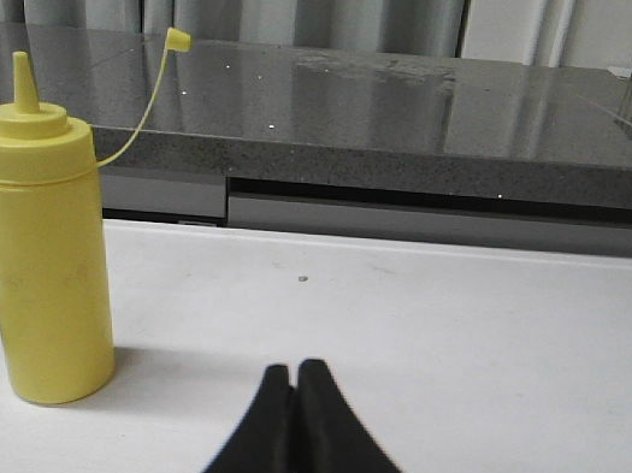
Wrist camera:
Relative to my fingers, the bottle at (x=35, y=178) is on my left.
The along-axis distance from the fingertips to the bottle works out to 7.4 inches.
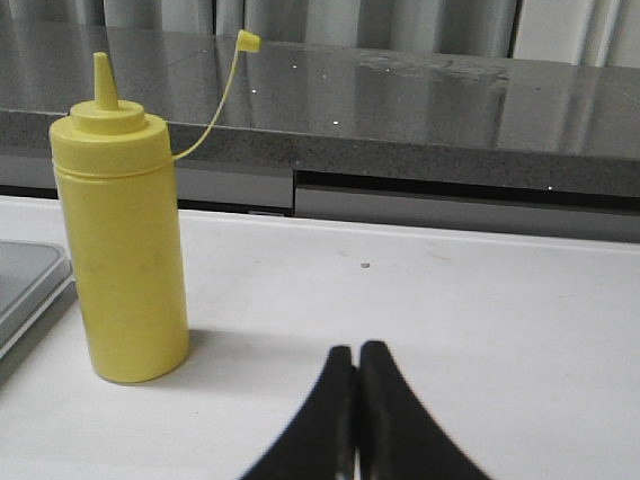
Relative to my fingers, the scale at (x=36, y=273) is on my left.
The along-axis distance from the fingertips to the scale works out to 10.6 inches.
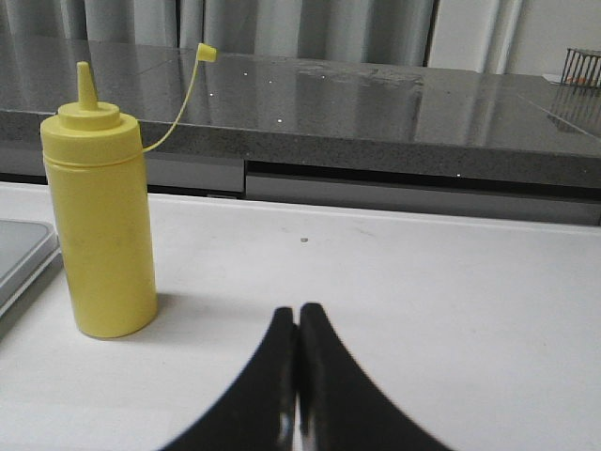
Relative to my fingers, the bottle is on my left.
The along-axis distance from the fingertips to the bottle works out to 7.4 inches.
